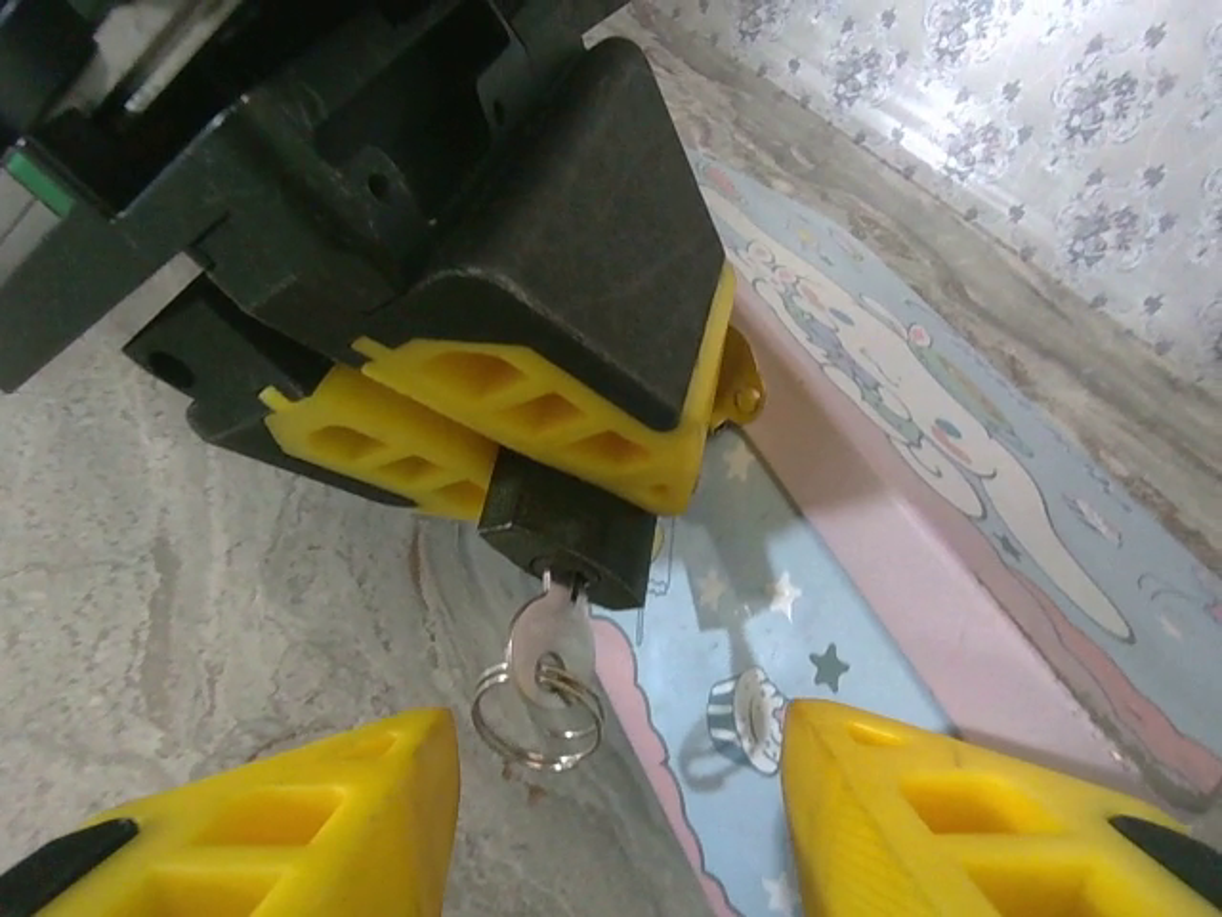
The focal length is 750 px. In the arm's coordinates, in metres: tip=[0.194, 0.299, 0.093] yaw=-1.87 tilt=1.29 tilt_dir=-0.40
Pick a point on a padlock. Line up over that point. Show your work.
Padlock: pixel (568, 539)
Where the gripper would land: below the image
Gap right in the image: about -0.010 m
Gap up in the image: about 0.027 m
Image right, in the arm's axes = (cos(yaw), sin(yaw)) = (cos(-1.87), sin(-1.87)) = (-0.295, -0.956)
Image up, in the arm's axes = (-sin(yaw), cos(yaw)) = (0.956, -0.295)
Move = gap right * image right + gap up * image up = -0.010 * (-0.295, -0.956) + 0.027 * (0.956, -0.295) = (0.029, 0.002) m
Target = tip + move = (0.194, 0.299) + (0.029, 0.002) = (0.223, 0.301) m
Distance to move = sqrt(0.029^2 + 0.002^2) = 0.029 m
Lined up before the move (within 0.02 m)? 0.029 >= 0.02, so no
